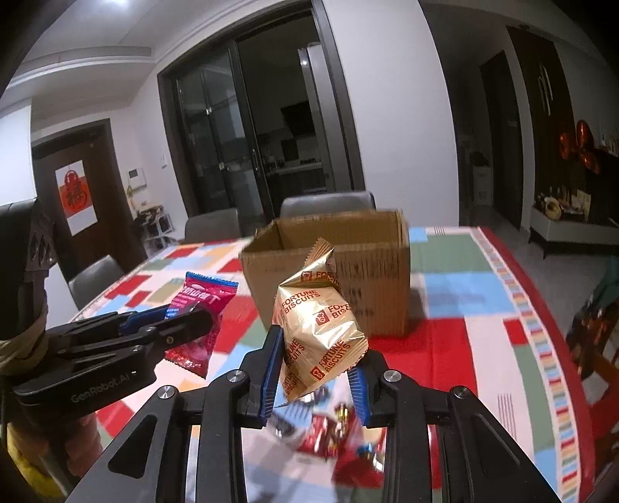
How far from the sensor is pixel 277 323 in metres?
0.124

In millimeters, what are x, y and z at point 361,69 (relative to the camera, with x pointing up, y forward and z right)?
(1128, 1001, 281)

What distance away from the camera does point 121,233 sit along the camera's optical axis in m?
1.759

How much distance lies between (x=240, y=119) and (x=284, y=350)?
1.847 m

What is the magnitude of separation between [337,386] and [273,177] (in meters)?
3.634

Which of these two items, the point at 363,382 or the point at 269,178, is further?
the point at 269,178

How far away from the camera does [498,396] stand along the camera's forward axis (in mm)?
189

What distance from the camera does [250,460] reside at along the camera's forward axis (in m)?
0.196

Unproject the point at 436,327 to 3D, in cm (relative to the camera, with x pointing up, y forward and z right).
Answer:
(-9.3, 32.3, 18.9)

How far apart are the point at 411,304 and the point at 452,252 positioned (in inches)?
8.98

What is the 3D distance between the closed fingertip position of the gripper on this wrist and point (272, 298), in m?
0.224

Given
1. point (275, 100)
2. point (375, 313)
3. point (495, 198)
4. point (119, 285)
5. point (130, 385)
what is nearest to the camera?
point (130, 385)

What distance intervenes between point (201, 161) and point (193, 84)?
734 mm

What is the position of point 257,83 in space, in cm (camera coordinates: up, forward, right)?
(290.3, 289.8, -87.4)

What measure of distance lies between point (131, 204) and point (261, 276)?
236.4 centimetres

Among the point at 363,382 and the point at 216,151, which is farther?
the point at 216,151

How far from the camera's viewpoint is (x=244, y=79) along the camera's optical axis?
1307mm

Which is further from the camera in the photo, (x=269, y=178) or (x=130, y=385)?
(x=269, y=178)

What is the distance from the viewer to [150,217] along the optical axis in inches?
71.54

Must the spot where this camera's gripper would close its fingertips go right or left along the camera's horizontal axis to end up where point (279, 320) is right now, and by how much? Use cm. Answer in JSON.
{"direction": "left", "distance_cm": 1.9}

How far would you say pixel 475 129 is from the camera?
2407 millimetres

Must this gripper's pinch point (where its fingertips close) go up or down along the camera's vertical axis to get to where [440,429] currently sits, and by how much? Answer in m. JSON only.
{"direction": "down", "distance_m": 0.020}

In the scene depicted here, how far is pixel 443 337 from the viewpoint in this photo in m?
0.302

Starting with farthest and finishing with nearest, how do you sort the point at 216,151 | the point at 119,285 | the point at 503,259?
the point at 216,151 → the point at 119,285 → the point at 503,259

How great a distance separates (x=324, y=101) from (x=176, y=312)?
165.4cm

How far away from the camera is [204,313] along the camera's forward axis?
5.70 inches

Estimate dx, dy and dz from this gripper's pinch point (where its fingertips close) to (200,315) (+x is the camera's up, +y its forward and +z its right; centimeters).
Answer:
(0.4, 1.3, -7.5)
